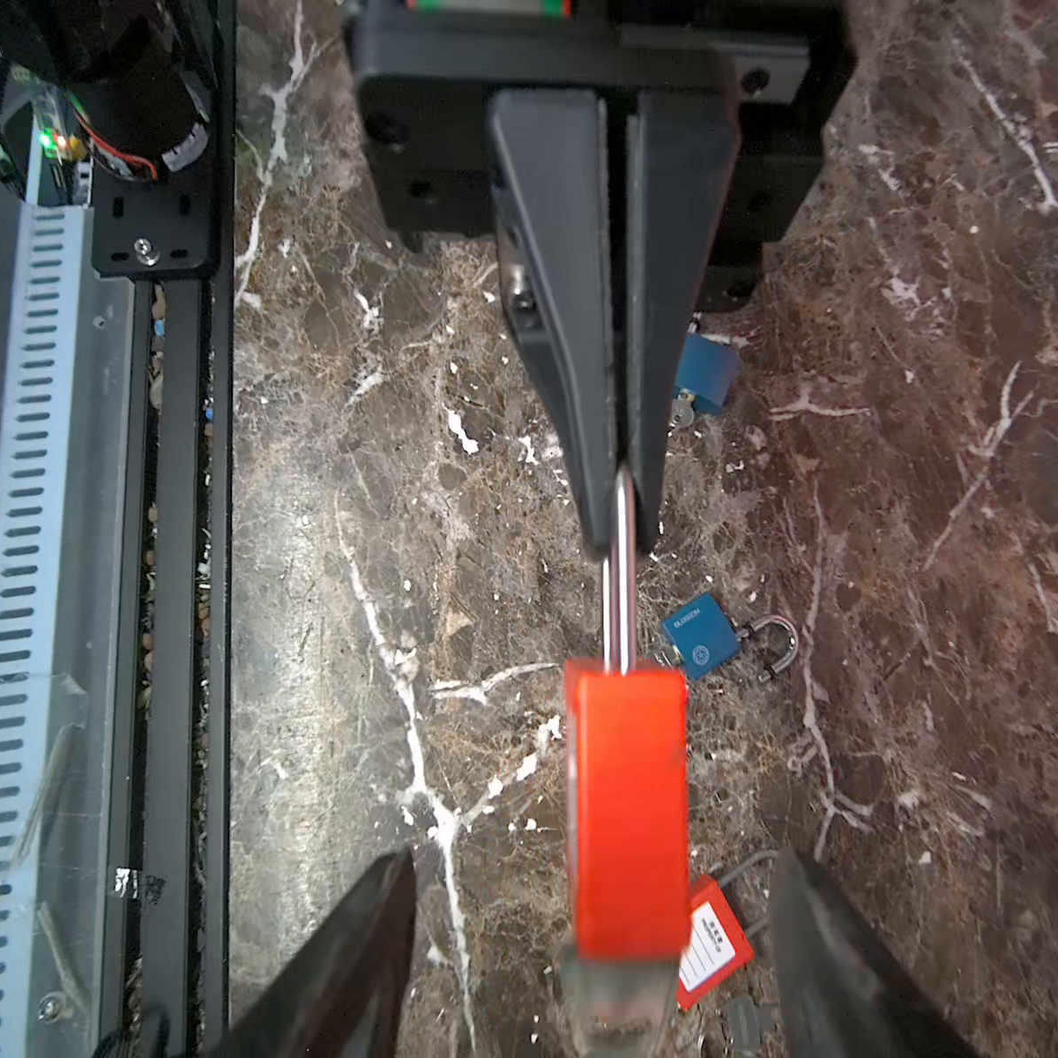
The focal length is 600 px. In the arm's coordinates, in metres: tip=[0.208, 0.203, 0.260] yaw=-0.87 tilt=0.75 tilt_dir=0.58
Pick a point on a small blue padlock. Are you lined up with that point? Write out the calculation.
Small blue padlock: at (701, 631)
Where the gripper would land if lowered vertically: (574, 872)
Offset right in the picture: about 0.096 m
Offset up in the picture: about 0.072 m
Picture right, in the arm's axes = (cos(yaw), sin(yaw)) = (cos(-0.87), sin(-0.87)) = (0.645, -0.764)
Picture up, in the arm's axes = (-sin(yaw), cos(yaw)) = (0.764, 0.645)
Move = offset right * picture right + offset up * picture up = 0.096 * (0.645, -0.764) + 0.072 * (0.764, 0.645) = (0.117, -0.027) m
Goal = tip + move = (0.208, 0.203) + (0.117, -0.027) = (0.325, 0.176) m
Length of the move = sqrt(0.117^2 + (-0.027)^2) = 0.120 m
Lined up (within 0.02 m)? 0.120 >= 0.02, so no
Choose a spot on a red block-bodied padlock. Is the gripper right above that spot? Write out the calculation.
Red block-bodied padlock: at (628, 796)
Where the gripper would land if lowered vertically: (574, 872)
Offset right in the picture: about 0.009 m
Offset up in the picture: about 0.012 m
Picture right, in the arm's axes = (cos(yaw), sin(yaw)) = (cos(-0.87), sin(-0.87)) = (0.645, -0.764)
Picture up, in the arm's axes = (-sin(yaw), cos(yaw)) = (0.764, 0.645)
Move = offset right * picture right + offset up * picture up = 0.009 * (0.645, -0.764) + 0.012 * (0.764, 0.645) = (0.015, 0.001) m
Goal = tip + move = (0.208, 0.203) + (0.015, 0.001) = (0.223, 0.204) m
Length of the move = sqrt(0.015^2 + 0.001^2) = 0.015 m
Lined up (within 0.02 m)? 0.015 < 0.02, so yes
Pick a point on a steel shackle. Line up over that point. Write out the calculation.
Steel shackle: at (619, 605)
Where the gripper would land if lowered vertically: (574, 872)
Offset right in the picture: about 0.008 m
Offset up in the picture: about 0.044 m
Picture right, in the arm's axes = (cos(yaw), sin(yaw)) = (cos(-0.87), sin(-0.87)) = (0.645, -0.764)
Picture up, in the arm's axes = (-sin(yaw), cos(yaw)) = (0.764, 0.645)
Move = offset right * picture right + offset up * picture up = 0.008 * (0.645, -0.764) + 0.044 * (0.764, 0.645) = (0.039, 0.022) m
Goal = tip + move = (0.208, 0.203) + (0.039, 0.022) = (0.247, 0.225) m
Length of the move = sqrt(0.039^2 + 0.022^2) = 0.045 m
Lined up before moving (within 0.02 m)? 0.045 >= 0.02, so no
